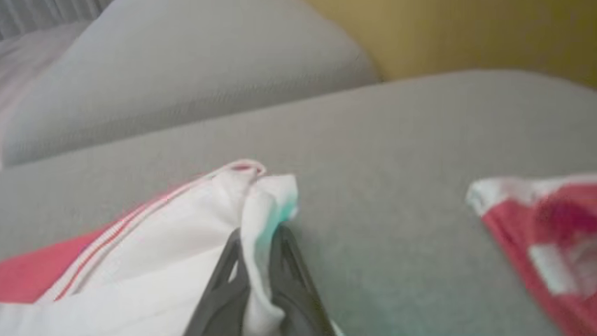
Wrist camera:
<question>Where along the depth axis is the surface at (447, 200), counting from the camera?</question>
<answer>The surface at (447, 200) sits about 190 millimetres away.</answer>
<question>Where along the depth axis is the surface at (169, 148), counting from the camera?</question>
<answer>The surface at (169, 148) sits about 267 millimetres away.</answer>
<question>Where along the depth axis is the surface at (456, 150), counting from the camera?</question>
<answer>The surface at (456, 150) sits about 229 millimetres away.</answer>
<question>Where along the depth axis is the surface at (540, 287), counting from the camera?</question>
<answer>The surface at (540, 287) sits about 138 millimetres away.</answer>
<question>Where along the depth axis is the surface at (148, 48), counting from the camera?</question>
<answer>The surface at (148, 48) sits about 545 millimetres away.</answer>
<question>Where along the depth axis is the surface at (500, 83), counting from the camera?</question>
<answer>The surface at (500, 83) sits about 324 millimetres away.</answer>
